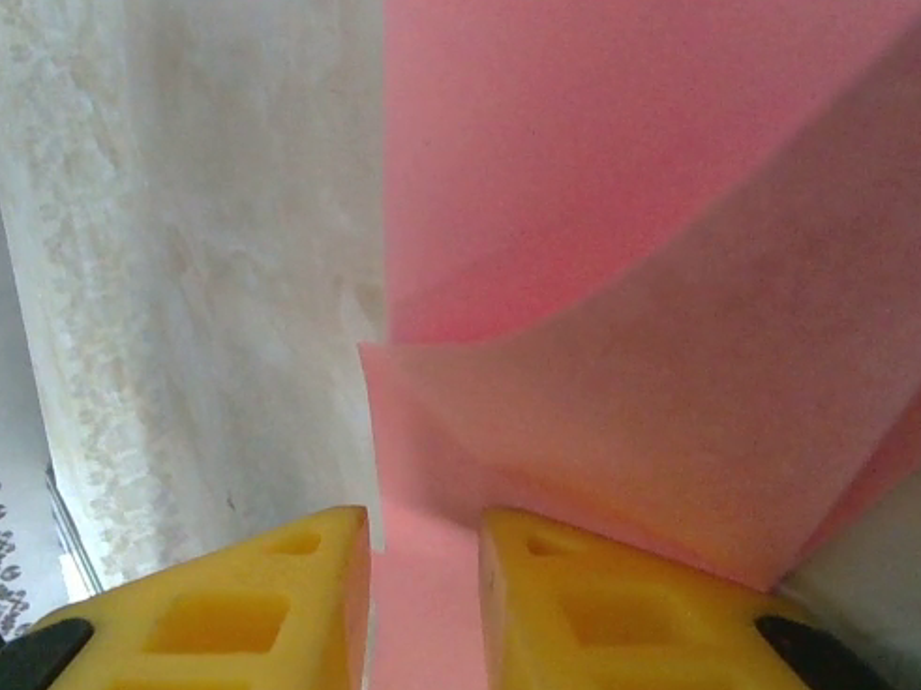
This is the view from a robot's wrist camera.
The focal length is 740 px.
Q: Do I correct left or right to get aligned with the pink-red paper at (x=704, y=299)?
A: Looks like right.
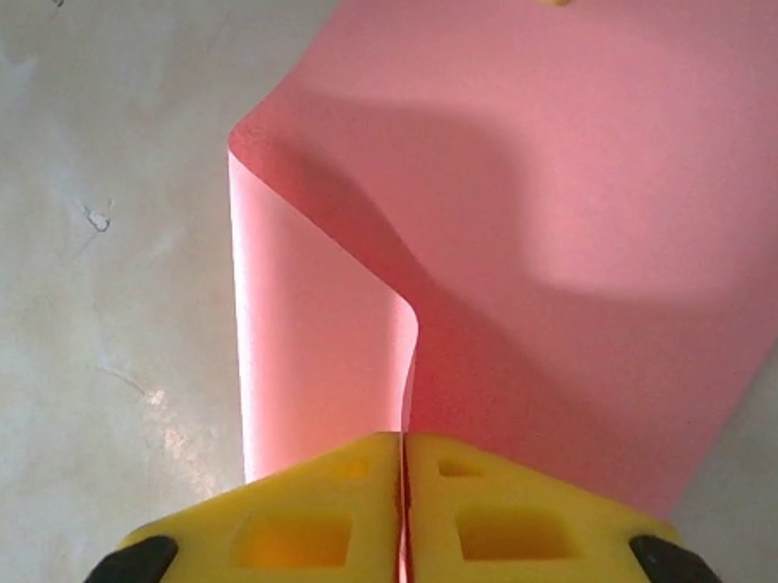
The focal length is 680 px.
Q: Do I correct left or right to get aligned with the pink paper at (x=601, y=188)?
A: Looks like right.
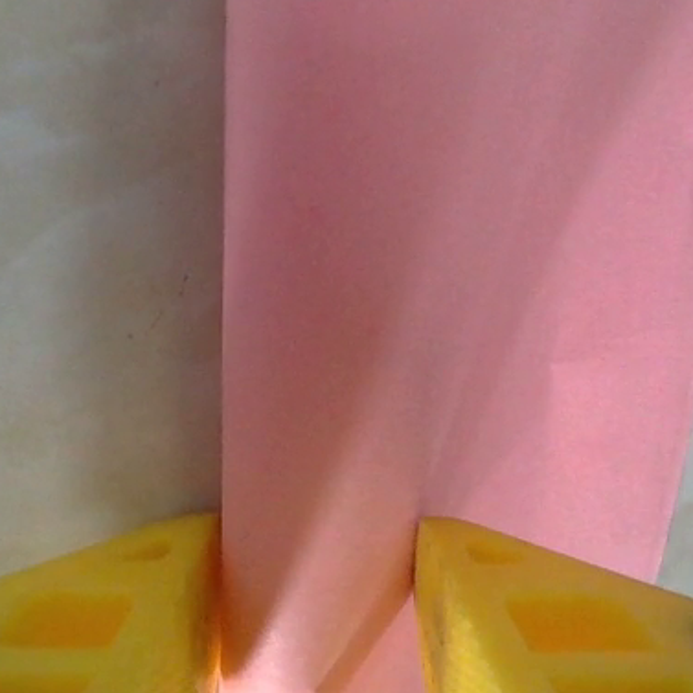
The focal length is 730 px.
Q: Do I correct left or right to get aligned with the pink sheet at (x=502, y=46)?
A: Looks like right.
